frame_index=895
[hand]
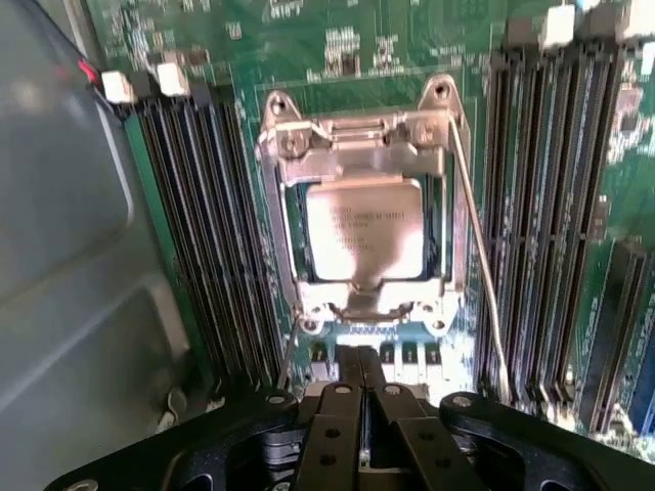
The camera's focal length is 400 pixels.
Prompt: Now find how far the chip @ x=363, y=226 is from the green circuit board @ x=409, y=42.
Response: 0.065m

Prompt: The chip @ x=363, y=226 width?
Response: 0.044m

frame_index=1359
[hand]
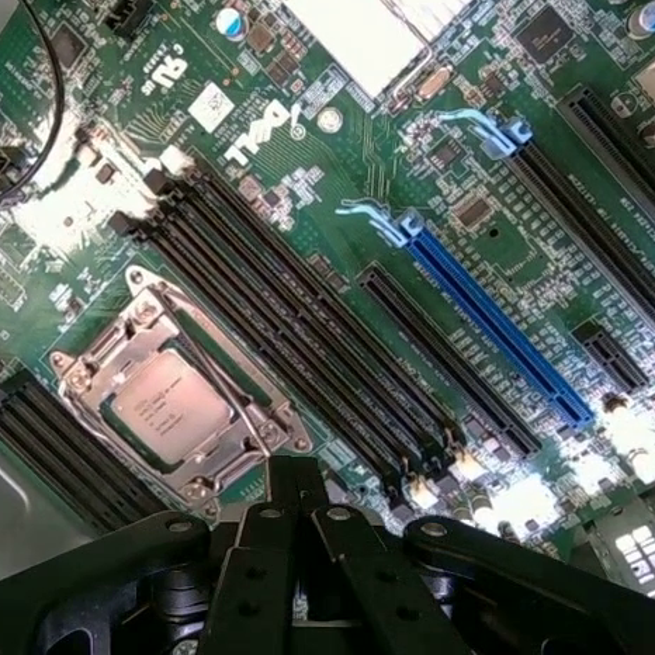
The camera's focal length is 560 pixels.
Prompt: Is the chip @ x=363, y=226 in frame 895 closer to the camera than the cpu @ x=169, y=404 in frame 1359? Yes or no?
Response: yes

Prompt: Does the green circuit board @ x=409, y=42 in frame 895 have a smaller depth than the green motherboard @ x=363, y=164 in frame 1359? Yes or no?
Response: yes

